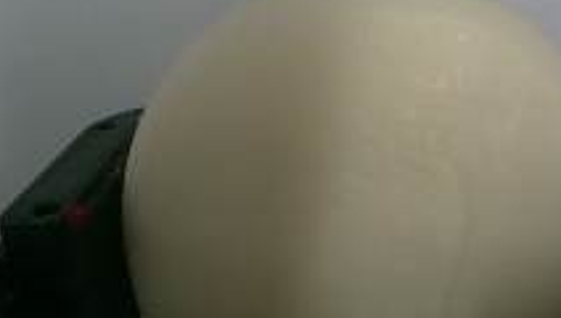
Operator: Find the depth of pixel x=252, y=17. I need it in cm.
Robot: 7.2cm
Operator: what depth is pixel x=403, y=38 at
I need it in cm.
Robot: 6.7cm
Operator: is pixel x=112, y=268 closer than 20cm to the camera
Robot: yes
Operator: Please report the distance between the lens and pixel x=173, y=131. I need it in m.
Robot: 0.076m
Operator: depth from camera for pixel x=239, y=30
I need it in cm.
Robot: 7.2cm
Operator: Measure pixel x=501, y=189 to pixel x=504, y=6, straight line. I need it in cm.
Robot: 2.4cm
